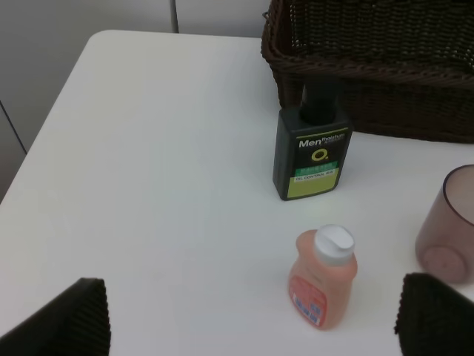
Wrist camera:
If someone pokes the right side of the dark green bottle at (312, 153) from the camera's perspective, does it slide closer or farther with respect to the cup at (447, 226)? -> Farther.
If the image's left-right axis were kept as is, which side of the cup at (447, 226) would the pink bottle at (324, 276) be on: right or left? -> Left.
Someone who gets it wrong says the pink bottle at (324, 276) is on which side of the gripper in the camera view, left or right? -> Left.
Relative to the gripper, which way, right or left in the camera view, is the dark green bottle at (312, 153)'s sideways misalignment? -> Right.
